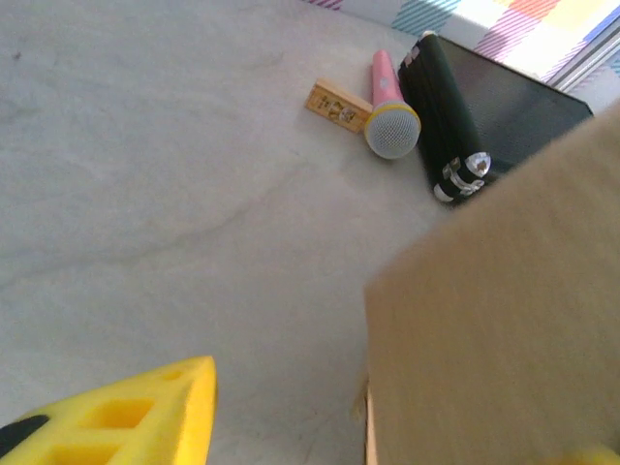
- Taking depth into account, what's the distance between the black case at pixel (485, 107) and the small wooden block at pixel (339, 105)?
- 0.155 m
- Estimate the small wooden block's real width, not how big it looks in the image.
- 0.030 m
- distance camera the microphone
- 0.352 m
- What distance is the small wooden block from the camera at?
- 0.360 m
